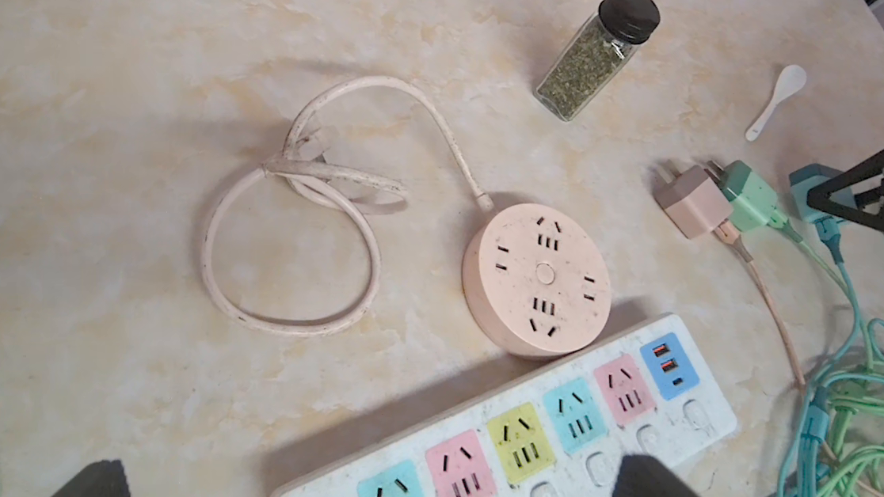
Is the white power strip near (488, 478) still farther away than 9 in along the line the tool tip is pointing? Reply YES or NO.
NO
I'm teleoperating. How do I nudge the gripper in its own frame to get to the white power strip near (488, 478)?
2.8 in to the right, then 7.3 in down, then 5.4 in forward
